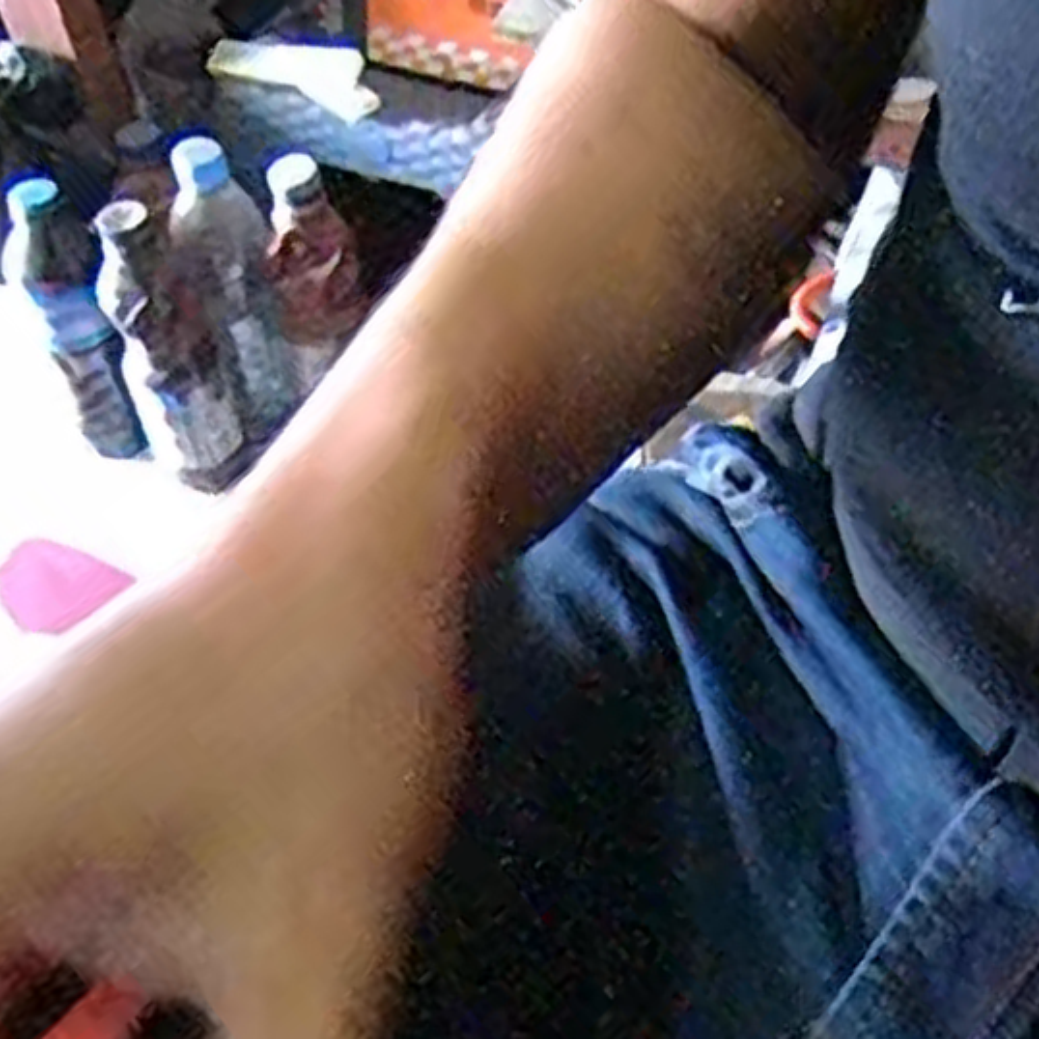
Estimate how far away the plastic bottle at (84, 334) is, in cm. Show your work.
Edges: (24, 174), (108, 458)
Actual size ≈ 20.9 cm
Size in the image = √((108 − 24)² + (458 − 174)²) = 296 px
Focal length ≈ 1340 px
Distance = focal length × actual size ÷ size in the image = 1340 × 20.9 ÷ 296 = 94.6 cm
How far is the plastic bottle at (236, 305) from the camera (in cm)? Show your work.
Edges: (180, 139), (292, 413)
Actual size ≈ 21.2 cm
Size in the image = √((292 − 180)² + (413 − 139)²) = 296 px
Distance = focal length × actual size ÷ size in the image = 1340 × 21.2 ÷ 296 = 96.0 cm
